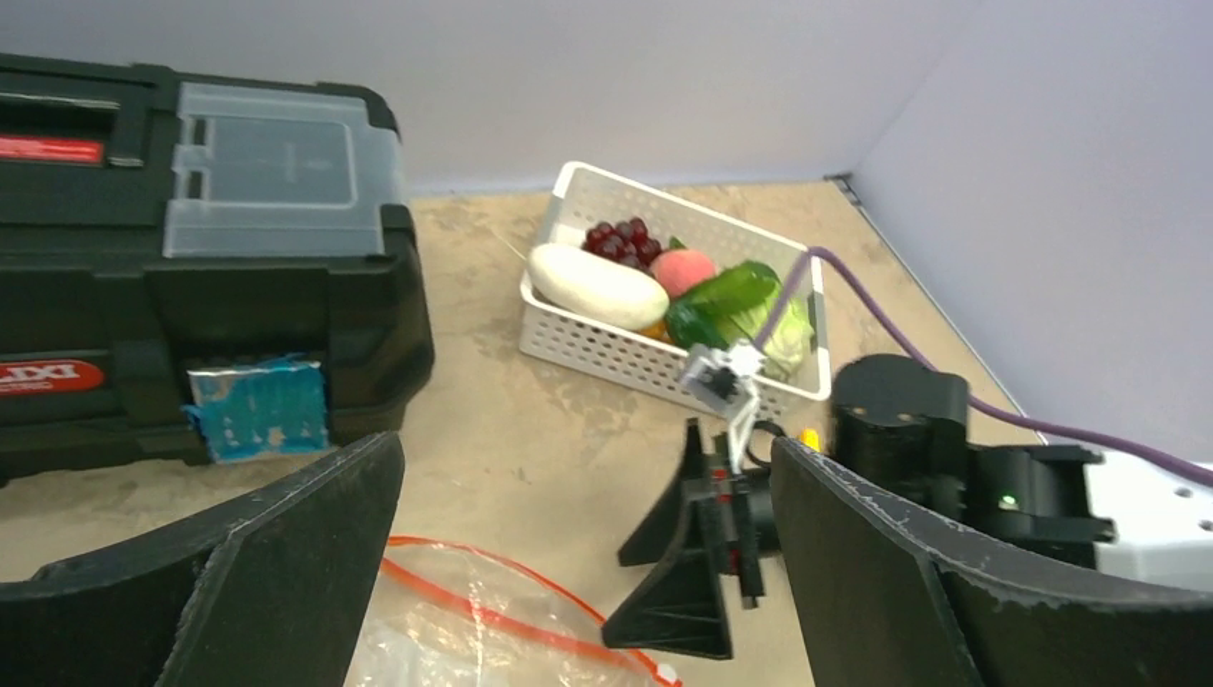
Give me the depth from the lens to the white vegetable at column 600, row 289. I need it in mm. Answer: 516 mm
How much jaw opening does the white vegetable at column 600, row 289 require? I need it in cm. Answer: 5 cm
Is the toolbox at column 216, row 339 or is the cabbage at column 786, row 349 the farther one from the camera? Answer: the cabbage
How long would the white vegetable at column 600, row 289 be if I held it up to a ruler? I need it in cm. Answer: 13 cm
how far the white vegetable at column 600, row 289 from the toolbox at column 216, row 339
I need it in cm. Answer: 28 cm
